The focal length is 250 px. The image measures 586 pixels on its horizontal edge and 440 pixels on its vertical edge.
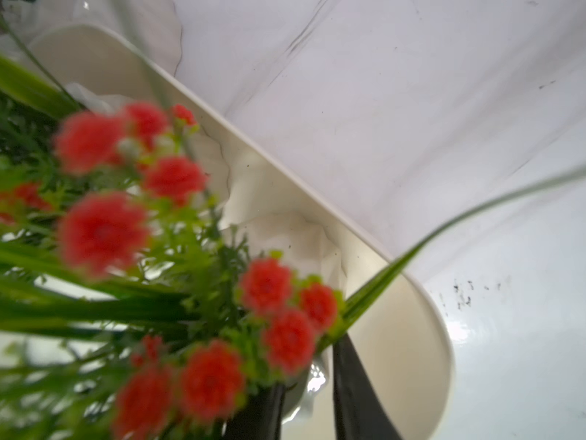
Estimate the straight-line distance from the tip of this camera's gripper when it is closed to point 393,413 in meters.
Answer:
0.099

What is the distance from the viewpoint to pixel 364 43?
157 mm

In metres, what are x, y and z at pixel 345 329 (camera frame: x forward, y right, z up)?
(0.086, 0.018, -0.035)

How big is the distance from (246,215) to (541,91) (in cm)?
20.1

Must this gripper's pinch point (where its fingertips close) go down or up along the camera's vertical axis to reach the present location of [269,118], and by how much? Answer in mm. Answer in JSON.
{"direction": "up", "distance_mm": 117}

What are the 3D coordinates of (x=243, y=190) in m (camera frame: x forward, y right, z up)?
(0.185, -0.036, 0.021)

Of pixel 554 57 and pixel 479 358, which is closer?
pixel 554 57

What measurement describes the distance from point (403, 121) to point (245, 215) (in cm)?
12.6

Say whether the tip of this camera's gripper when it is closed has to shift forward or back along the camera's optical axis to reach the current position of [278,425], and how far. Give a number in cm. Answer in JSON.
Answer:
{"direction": "back", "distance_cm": 3.3}

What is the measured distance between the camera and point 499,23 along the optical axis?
0.137 meters

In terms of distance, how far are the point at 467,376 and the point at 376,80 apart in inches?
7.70

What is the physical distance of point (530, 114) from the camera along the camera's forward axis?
13.8 centimetres

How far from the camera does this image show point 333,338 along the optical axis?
7.4 centimetres

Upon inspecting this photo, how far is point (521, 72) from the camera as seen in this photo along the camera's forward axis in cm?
13.7

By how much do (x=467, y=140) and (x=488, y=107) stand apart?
0.021 m

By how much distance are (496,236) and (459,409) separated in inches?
4.50

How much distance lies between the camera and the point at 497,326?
0.513 ft

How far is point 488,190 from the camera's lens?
0.149m

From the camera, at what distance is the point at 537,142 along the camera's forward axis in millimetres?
139

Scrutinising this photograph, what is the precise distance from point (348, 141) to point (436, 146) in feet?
0.187

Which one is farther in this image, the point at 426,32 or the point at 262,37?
the point at 262,37

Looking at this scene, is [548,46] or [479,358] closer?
[548,46]

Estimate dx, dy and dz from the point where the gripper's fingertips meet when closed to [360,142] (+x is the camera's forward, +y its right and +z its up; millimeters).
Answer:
(68, 41, 97)

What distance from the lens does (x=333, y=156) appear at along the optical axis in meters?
0.170

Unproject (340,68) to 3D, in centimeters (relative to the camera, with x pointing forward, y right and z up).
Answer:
(16.2, 3.2, 9.6)
